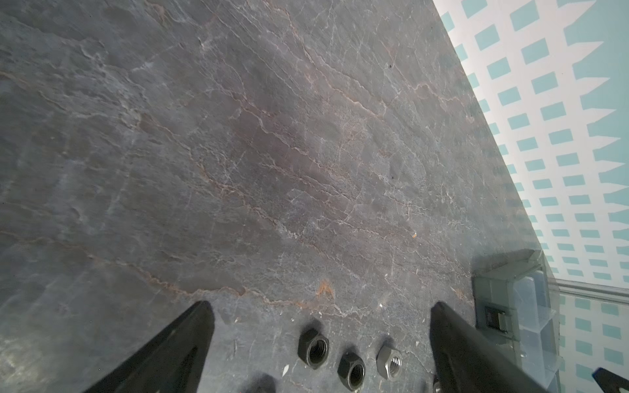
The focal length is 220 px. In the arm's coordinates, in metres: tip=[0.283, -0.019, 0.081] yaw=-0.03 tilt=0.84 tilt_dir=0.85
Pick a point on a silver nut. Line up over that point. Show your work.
Silver nut: pixel (390, 356)
Where the gripper would land: (255, 281)
Error right in the picture ≈ 0.128 m
Error up in the picture ≈ -0.079 m
Picture right, in the arm's axes = (cos(yaw), sin(yaw)) = (cos(-0.03), sin(-0.03)) = (1.000, -0.030)
Picture up, in the arm's axes = (-sin(yaw), cos(yaw)) = (0.030, 1.000)
Move = error right * picture right + error up * picture up = 0.128 * (1.000, -0.030) + (-0.079) * (0.030, 1.000) = (0.126, -0.083) m
Target = tip + move = (0.283, -0.019) + (0.126, -0.083) = (0.409, -0.102) m
Distance to move = sqrt(0.126^2 + (-0.083)^2) = 0.151 m
Lined up already (within 0.02 m)? 0.151 >= 0.02, so no
